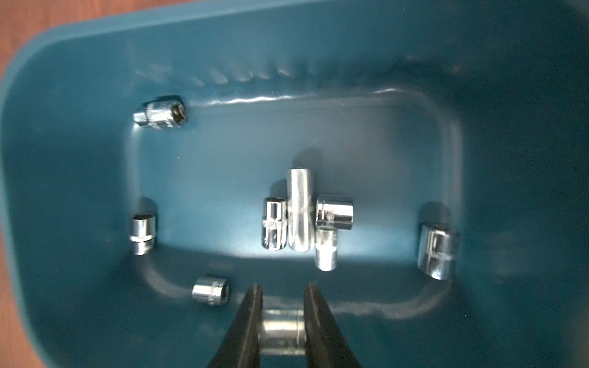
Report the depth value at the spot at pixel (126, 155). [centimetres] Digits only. 14.8
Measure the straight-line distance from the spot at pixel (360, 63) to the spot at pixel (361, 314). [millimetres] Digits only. 145
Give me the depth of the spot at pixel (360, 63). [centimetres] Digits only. 10.4
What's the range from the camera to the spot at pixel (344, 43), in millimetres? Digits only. 90
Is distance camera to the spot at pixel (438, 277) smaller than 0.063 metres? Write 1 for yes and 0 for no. 0
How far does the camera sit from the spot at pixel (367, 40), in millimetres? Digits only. 88
